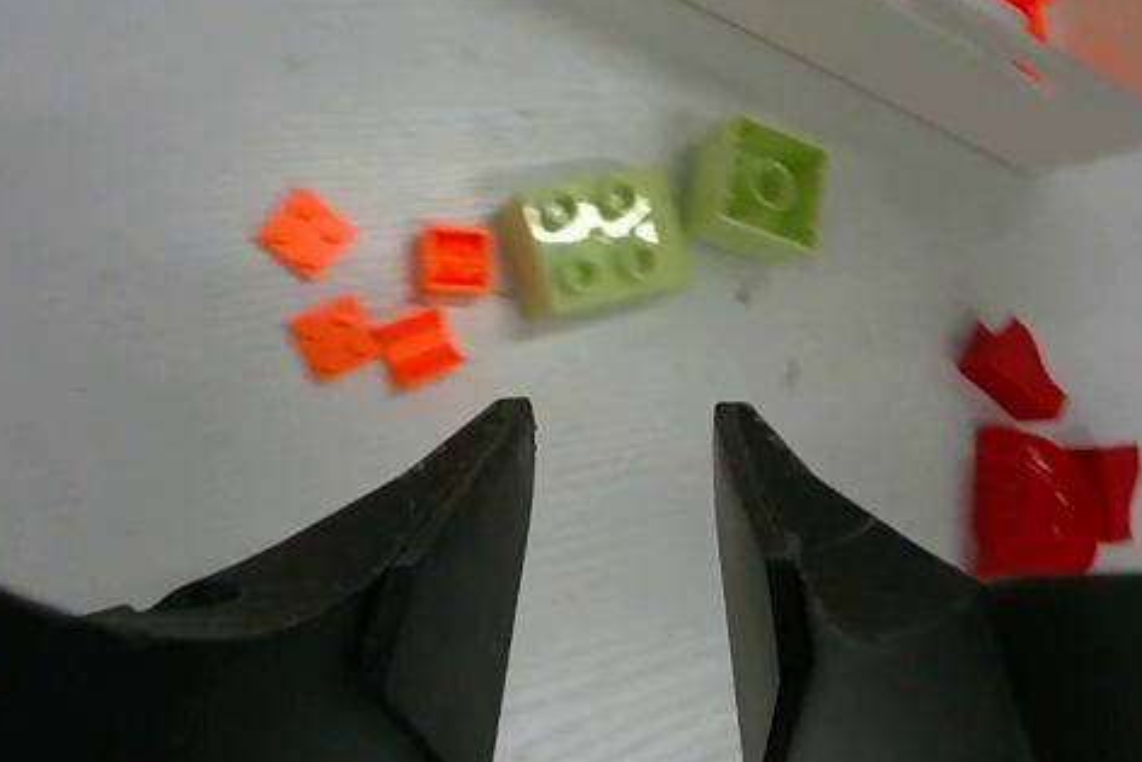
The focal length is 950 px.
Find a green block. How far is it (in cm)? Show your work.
Pixel: (596, 243)
Edges: (509, 263), (678, 220)
Apparent span = √((678 - 509)² + (263 - 220)²) = 174 px
Physical span ≈ 4.5 cm
Distance from the camera = focal length · physical span / apparent span = 950 · 4.5 / 174 = 24.6 cm
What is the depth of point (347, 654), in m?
0.065
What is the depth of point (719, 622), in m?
0.250
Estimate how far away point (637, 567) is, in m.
0.243
